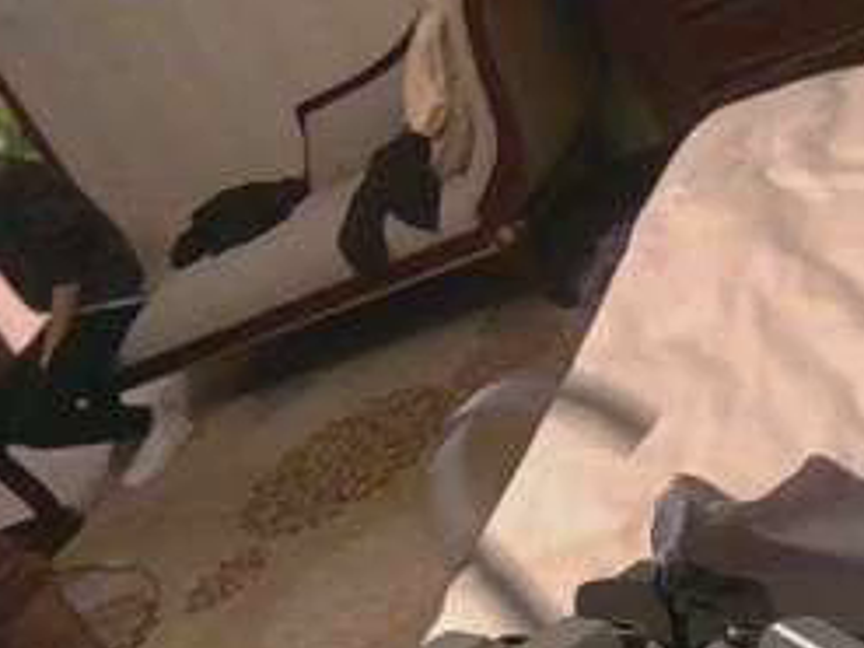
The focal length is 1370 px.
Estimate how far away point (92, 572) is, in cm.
343.4
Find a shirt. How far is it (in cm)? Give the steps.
Location: (33, 222)
Edges: (25, 300), (70, 182)
Size in the image = √((70 − 25)² + (300 − 182)²) = 126 px
Physical size ≈ 36.2 cm
Depth = focal length × physical size / size in the image = 1370 × 36.2 / 126 = 393.6 cm
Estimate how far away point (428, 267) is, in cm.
348.0
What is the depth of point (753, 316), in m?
1.246
